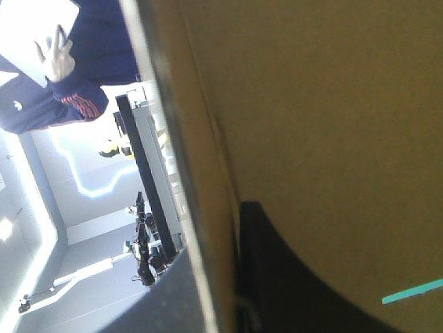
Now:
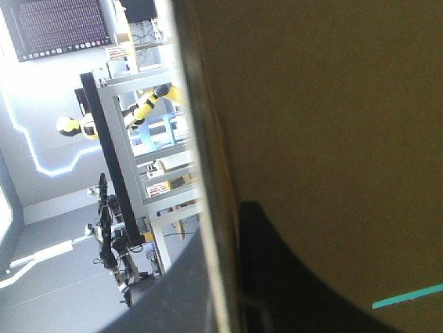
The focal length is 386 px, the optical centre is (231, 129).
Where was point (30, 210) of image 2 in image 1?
[73, 230]
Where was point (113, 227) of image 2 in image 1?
[151, 244]
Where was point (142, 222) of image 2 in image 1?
[178, 239]
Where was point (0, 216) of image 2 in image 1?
[45, 237]
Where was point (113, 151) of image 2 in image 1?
[149, 170]
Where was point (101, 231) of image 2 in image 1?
[138, 248]
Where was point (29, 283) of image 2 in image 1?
[72, 302]
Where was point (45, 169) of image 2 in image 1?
[86, 190]
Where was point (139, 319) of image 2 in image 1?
on the gripper
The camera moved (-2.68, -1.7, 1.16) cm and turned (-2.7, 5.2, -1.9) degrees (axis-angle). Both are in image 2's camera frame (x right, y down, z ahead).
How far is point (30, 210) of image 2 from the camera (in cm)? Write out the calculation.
In image 1: (73, 230)
Lens distortion: small
With the camera's turn undone = (73, 230) rotated by (2.7, -5.2, 1.9) degrees = (29, 209)
Disparity in x = 29 - 30 = -1 px, too small to triangulate
Estimated depth ≈ 518.4 cm
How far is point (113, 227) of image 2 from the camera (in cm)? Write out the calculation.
In image 1: (151, 244)
Lens distortion: small
With the camera's turn undone = (151, 244) rotated by (2.7, -5.2, 1.9) degrees = (111, 224)
Disparity in y = 224 - 227 = -3 px, too small to triangulate
Estimated depth ≈ 339.4 cm
